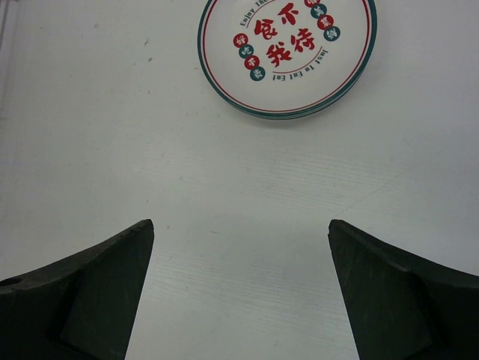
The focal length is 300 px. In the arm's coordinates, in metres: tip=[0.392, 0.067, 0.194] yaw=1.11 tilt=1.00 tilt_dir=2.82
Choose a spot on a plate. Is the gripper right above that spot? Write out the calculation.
Plate: at (280, 59)
Going straight down, the gripper lands at: (277, 225)
Offset right in the picture: about 0.011 m
Offset up in the picture: about 0.193 m
Picture right, in the arm's axes = (cos(yaw), sin(yaw)) = (cos(1.11), sin(1.11)) = (0.445, 0.896)
Picture up, in the arm's axes = (-sin(yaw), cos(yaw)) = (-0.896, 0.445)
Move = offset right * picture right + offset up * picture up = 0.011 * (0.445, 0.896) + 0.193 * (-0.896, 0.445) = (-0.168, 0.096) m
New position = tip + move = (0.392, 0.067) + (-0.168, 0.096) = (0.224, 0.163) m
Length of the move = sqrt((-0.168)^2 + 0.096^2) = 0.193 m
Lined up (within 0.02 m)? 0.193 >= 0.02, so no
